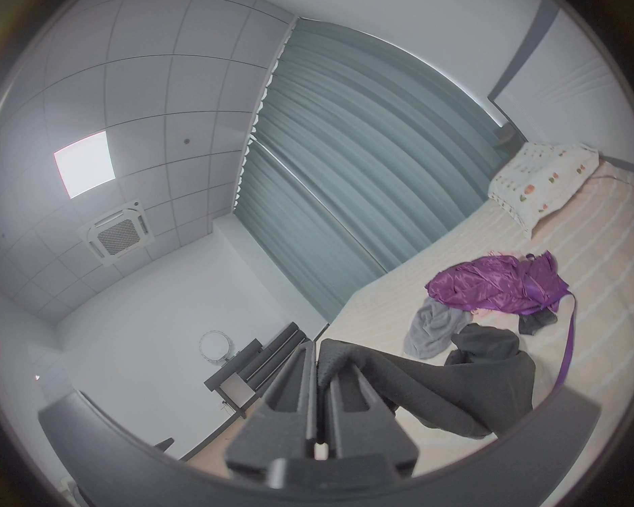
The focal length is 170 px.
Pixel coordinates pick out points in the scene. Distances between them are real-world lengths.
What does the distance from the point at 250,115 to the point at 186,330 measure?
3.27m

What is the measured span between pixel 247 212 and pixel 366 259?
2259 millimetres

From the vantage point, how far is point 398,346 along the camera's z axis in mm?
578

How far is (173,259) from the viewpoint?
8.623 feet

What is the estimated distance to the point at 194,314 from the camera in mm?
2381

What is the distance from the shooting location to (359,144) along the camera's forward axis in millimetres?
1441

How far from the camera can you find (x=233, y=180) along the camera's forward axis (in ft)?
8.77

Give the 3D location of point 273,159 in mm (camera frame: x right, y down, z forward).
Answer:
(-566, -1232, 2098)

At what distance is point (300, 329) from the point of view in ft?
9.16

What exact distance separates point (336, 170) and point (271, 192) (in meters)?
1.11

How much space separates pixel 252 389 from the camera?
1977 mm

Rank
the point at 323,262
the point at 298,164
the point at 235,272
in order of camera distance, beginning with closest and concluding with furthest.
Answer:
the point at 298,164
the point at 323,262
the point at 235,272

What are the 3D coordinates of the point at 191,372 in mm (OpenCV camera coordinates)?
(-1861, 1764, 1929)

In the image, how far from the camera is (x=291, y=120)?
1684 millimetres

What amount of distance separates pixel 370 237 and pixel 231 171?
2.32m

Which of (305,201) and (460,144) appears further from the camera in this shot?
(305,201)

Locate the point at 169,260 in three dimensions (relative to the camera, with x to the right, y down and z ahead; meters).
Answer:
(-2.666, 0.119, 2.574)

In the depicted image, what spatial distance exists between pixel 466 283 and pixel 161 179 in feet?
9.20

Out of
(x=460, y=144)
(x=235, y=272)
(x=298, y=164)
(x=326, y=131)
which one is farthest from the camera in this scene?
(x=235, y=272)

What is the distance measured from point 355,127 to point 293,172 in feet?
3.04

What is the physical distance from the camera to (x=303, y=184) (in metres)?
2.02

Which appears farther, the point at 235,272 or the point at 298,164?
the point at 235,272

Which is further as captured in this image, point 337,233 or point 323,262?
point 323,262
